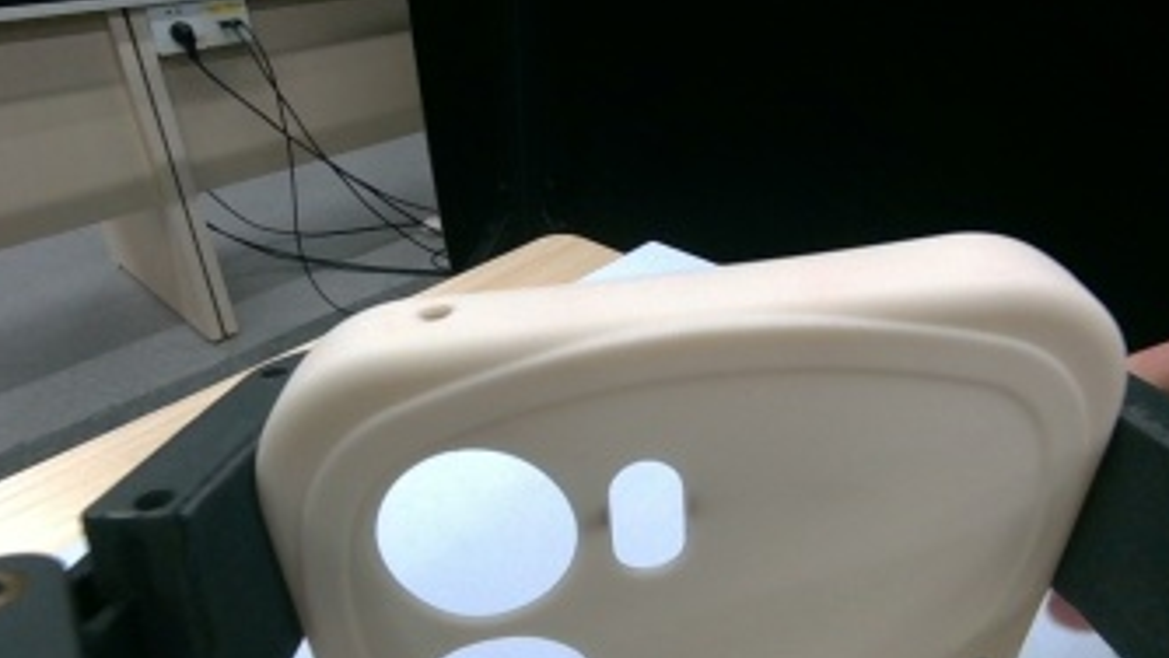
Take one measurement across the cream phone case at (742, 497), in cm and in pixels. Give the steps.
Physical span ≈ 8.3 cm
Opposite edges: (269, 522), (1087, 479)
Apparent span = sqrt((1087 - 269)^2 + (522 - 479)^2) = 819 px
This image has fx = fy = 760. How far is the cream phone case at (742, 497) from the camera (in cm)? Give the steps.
Depth = focal length * physical span / apparent span = 760 * 8.3 / 819 = 7.7 cm
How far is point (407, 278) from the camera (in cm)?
185.8
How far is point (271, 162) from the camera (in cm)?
158.4
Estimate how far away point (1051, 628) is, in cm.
29.0
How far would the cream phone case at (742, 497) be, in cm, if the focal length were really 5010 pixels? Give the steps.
Depth = focal length * physical span / apparent span = 5010 * 8.3 / 819 = 50.8 cm
